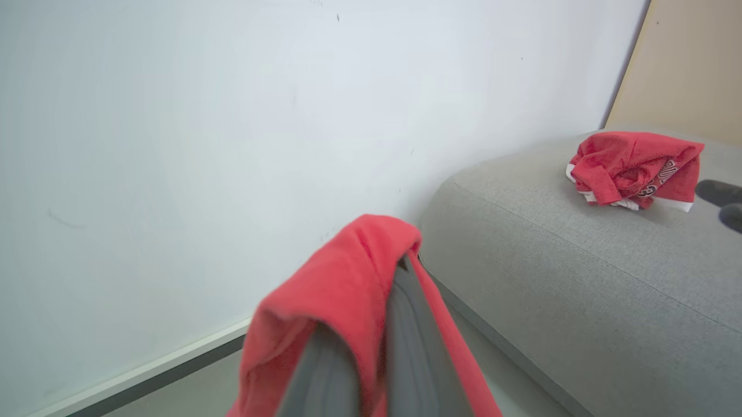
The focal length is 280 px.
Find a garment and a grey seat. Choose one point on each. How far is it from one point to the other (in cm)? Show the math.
Garment: pixel (632, 168), depth ~ 39.7 cm
Grey seat: pixel (596, 287), depth ~ 37.6 cm
Gap across the image ~ 18.3 cm
Depth gap = 39.7 - 37.6 = 2.1 cm
Straight-line distance = sqrt(gap across the image**2 + depth gap**2) = sqrt(18.3**2 + 2.1**2) = 18.4 cm
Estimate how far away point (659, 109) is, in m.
0.988
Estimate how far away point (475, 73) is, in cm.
63.5
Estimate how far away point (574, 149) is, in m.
0.613
